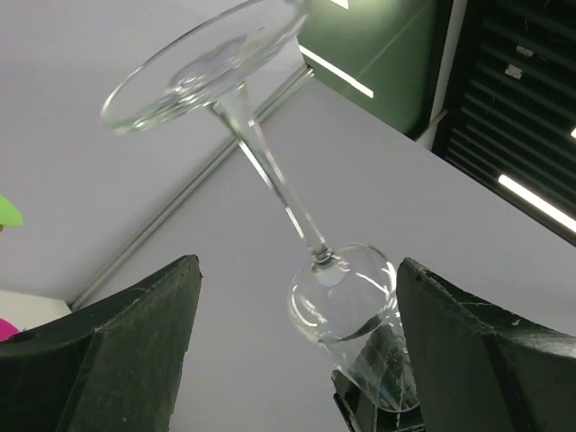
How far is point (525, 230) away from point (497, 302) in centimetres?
17.9

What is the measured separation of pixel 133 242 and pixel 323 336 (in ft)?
3.23

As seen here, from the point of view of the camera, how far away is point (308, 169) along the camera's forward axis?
3.421 ft

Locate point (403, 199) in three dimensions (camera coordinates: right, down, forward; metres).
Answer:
(0.285, -0.041, 0.953)

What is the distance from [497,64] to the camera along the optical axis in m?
2.60

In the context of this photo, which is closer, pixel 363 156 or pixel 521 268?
pixel 521 268

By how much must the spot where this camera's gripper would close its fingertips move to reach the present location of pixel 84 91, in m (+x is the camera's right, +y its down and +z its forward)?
(-0.384, -0.252, 0.579)

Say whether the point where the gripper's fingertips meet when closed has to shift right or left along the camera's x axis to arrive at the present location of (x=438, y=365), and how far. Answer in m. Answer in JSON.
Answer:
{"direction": "right", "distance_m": 0.038}

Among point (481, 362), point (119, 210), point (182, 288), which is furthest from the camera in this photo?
point (119, 210)

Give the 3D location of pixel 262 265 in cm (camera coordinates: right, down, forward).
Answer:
(-6.5, 12.6, 98.6)

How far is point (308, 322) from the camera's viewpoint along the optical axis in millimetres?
200

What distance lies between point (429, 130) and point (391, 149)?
10.040 feet

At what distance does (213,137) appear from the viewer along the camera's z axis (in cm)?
106.6

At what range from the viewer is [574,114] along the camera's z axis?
241.5cm

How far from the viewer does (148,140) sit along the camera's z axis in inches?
35.89

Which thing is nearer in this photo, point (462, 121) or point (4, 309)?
point (4, 309)

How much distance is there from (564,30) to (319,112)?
181.4 centimetres

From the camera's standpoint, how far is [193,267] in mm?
140

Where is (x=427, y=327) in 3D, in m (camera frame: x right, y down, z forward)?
(0.040, 0.032, 0.110)

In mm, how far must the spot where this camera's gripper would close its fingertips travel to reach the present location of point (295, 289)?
58

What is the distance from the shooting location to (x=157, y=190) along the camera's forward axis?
1034 millimetres

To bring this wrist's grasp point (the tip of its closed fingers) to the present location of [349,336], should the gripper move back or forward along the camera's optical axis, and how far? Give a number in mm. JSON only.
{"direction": "forward", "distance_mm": 45}

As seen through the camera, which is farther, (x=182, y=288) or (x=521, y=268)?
(x=521, y=268)

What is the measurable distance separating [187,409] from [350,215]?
60.7 centimetres

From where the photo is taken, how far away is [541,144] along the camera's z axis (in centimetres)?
283.7

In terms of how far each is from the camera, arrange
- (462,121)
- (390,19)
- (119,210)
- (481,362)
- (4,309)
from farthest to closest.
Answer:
1. (462,121)
2. (390,19)
3. (119,210)
4. (4,309)
5. (481,362)

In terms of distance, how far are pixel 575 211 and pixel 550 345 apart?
3806mm
